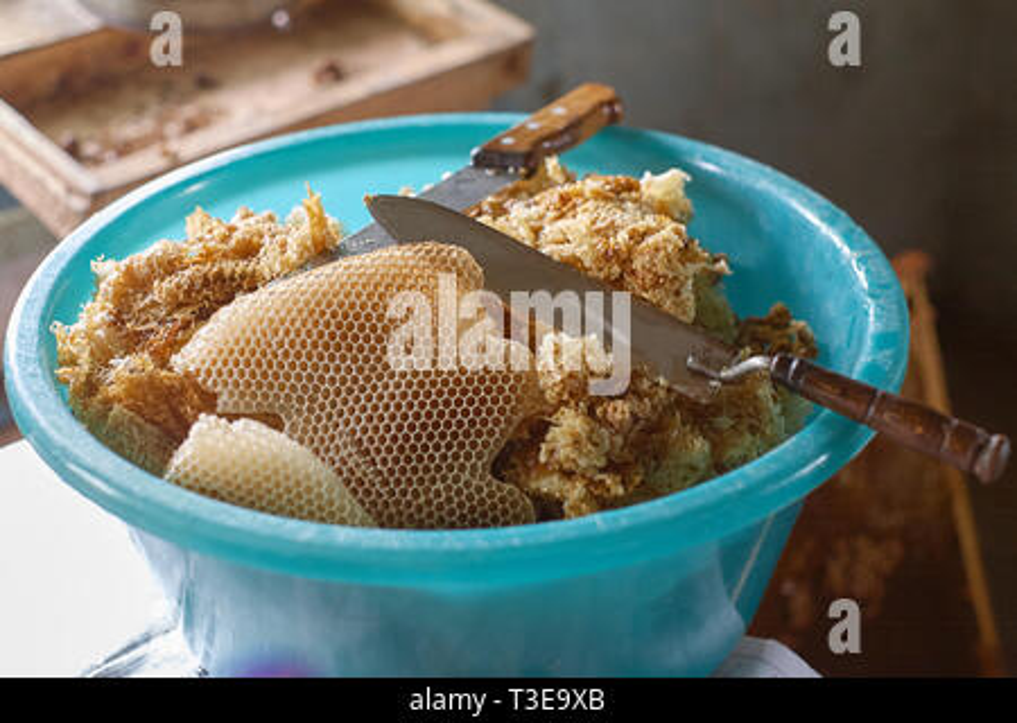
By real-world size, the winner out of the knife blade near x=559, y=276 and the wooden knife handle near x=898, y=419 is the knife blade.
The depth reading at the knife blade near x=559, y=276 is 73.3 cm.
